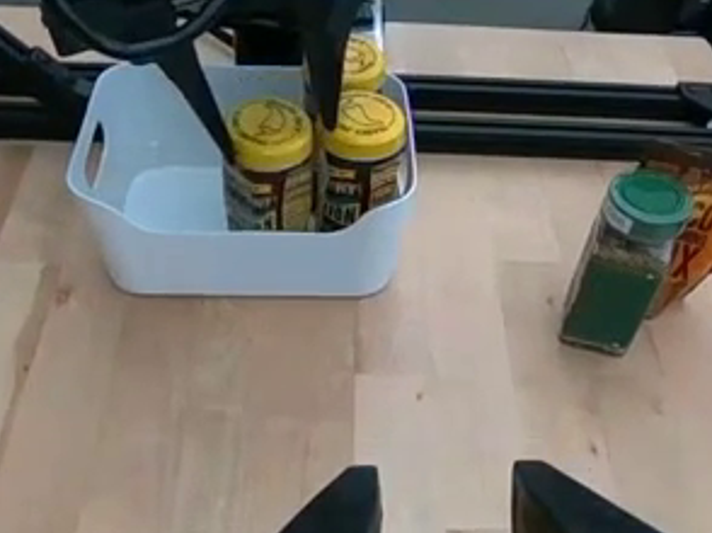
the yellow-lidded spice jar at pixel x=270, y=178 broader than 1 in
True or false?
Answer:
True
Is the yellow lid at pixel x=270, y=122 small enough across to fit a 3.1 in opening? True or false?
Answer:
True
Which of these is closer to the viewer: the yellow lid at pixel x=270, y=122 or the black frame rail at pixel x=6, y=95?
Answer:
The yellow lid
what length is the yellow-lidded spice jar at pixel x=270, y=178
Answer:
2.8 in
